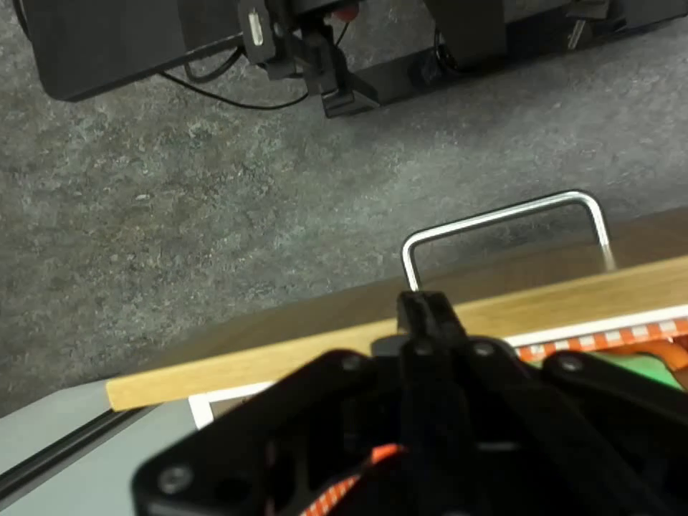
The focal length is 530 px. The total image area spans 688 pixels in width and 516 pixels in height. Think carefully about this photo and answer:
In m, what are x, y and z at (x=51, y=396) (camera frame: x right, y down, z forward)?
(-0.742, 0.352, 1.307)

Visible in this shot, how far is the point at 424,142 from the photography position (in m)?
1.039

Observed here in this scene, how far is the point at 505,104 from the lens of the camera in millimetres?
979

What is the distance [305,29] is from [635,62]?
776 mm

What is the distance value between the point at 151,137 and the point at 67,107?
26.2cm

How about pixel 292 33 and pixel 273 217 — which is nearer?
pixel 292 33

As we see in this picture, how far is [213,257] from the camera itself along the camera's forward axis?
4.090 feet

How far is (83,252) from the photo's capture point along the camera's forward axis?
1374 mm

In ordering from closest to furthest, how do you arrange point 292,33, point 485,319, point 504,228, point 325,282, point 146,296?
point 485,319, point 292,33, point 504,228, point 325,282, point 146,296

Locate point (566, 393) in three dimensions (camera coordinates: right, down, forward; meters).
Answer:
(0.048, 0.029, 0.115)

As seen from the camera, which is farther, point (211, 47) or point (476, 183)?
point (476, 183)

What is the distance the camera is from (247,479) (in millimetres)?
87

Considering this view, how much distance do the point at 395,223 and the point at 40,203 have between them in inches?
38.39

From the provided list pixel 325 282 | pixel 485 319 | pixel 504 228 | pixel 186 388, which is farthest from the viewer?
pixel 325 282

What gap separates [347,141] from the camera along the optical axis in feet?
3.581

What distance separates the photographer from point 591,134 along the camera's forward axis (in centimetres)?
93.9

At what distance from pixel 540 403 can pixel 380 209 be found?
998 mm

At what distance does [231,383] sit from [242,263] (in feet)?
3.171

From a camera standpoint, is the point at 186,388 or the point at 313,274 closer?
the point at 186,388

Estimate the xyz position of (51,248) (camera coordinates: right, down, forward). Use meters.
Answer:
(-0.798, -0.026, 1.404)

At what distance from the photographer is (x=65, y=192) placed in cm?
135.8

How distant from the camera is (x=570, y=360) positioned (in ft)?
0.399

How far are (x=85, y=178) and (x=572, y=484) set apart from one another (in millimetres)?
1455
